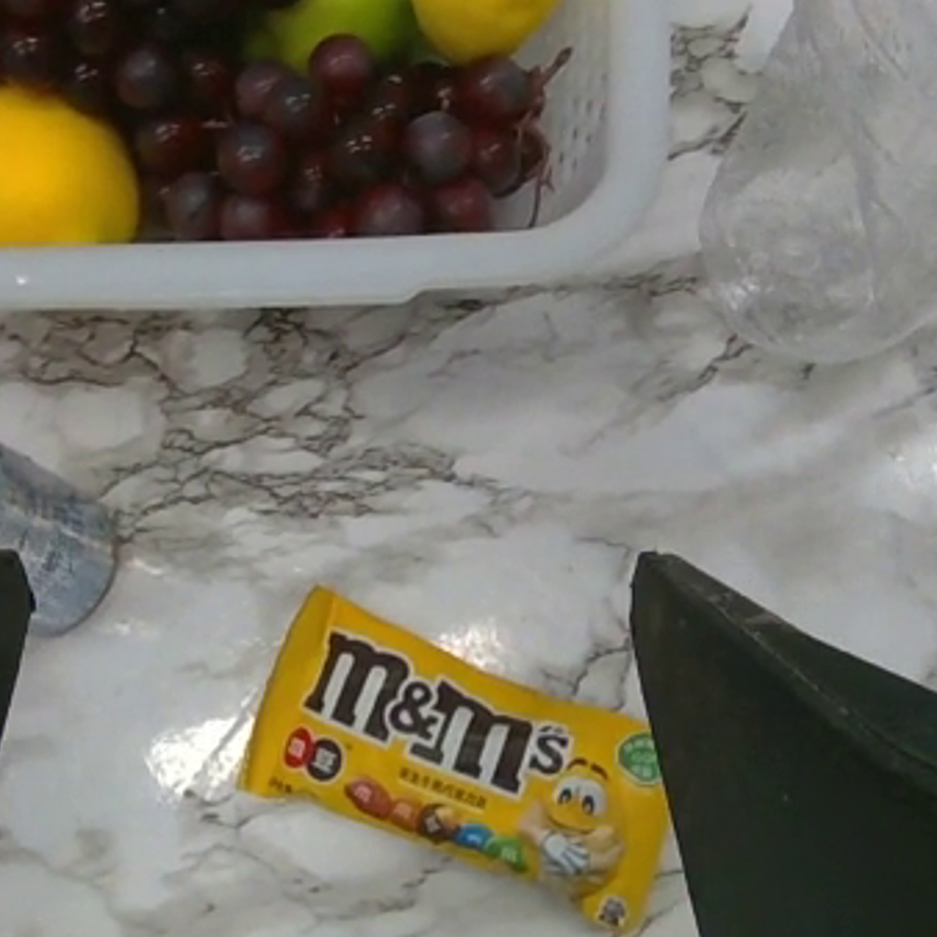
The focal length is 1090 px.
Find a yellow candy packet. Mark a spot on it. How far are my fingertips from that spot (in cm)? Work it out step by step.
Where the fingertips would meet: at (324, 580), depth ≈ 14.9 cm
Yellow candy packet: at (539, 788), depth ≈ 30.7 cm
Forward = object depth − fingertip depth = 30.7 − 14.9 = 15.8 cm
Right of the fingertips ≈ 5.4 cm
Down from the fingertips ≈ 7.9 cm
Total distance = √(forward² + right² + down²) = √(15.8² + 5.4² + 7.9²) = 18.5 cm
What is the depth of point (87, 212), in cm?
33.9
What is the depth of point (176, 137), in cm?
34.1
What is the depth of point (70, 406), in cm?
38.4
